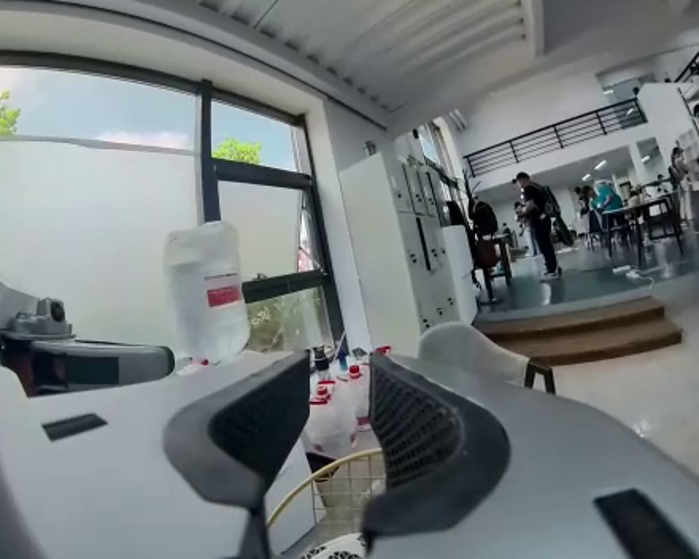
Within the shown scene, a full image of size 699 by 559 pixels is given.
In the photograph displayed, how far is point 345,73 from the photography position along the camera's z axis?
5.689ft

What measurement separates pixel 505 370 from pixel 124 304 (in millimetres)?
1775

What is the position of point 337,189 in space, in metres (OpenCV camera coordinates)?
(-0.093, -0.697, 1.775)

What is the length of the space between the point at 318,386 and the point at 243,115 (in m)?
2.003

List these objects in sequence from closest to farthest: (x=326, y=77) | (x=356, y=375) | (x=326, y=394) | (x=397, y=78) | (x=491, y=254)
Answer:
(x=326, y=394)
(x=356, y=375)
(x=326, y=77)
(x=397, y=78)
(x=491, y=254)

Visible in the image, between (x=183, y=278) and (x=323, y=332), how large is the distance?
1496mm

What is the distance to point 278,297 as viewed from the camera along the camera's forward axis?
5.784 ft

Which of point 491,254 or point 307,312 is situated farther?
point 491,254

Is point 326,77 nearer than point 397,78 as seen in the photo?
Yes

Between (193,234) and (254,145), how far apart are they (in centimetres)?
130.6

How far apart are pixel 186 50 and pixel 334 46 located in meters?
1.151

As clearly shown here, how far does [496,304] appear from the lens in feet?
8.661

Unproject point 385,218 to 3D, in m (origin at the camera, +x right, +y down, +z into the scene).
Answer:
(0.244, -0.408, 1.568)

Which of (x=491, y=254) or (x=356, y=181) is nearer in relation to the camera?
(x=356, y=181)

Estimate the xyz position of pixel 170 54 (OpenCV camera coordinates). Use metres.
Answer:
(-1.114, -1.328, 0.850)

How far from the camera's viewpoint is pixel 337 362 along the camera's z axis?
1735 mm

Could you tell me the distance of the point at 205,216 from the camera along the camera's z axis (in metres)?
1.223

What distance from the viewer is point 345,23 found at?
1.159 metres

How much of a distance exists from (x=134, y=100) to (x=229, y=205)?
0.950 m

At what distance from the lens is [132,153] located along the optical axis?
945 millimetres

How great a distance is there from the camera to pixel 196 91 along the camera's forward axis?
1.163 meters

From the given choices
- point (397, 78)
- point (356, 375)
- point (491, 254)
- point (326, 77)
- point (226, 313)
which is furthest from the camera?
point (491, 254)

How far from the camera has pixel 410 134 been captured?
326.1cm
